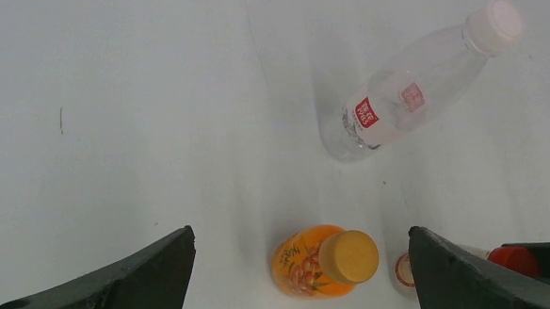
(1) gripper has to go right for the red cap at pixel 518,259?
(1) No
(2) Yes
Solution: 2
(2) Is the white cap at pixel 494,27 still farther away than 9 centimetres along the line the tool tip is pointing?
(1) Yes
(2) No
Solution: 1
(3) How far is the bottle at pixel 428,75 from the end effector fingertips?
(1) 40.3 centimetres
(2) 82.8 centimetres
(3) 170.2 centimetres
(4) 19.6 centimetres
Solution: 4
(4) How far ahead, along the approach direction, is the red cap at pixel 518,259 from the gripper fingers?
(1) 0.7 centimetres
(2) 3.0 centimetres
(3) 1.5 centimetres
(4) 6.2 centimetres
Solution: 4
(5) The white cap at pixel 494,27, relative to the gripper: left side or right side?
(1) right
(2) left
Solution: 1
